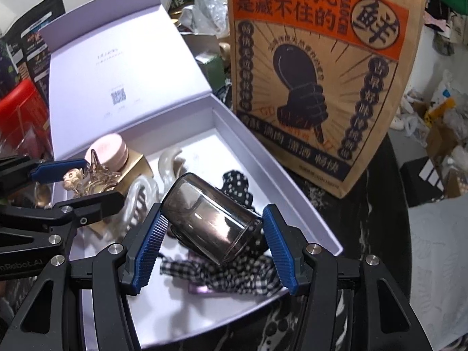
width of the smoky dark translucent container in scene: 2.9 cm.
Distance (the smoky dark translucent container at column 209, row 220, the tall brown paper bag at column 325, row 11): 14.7 cm.
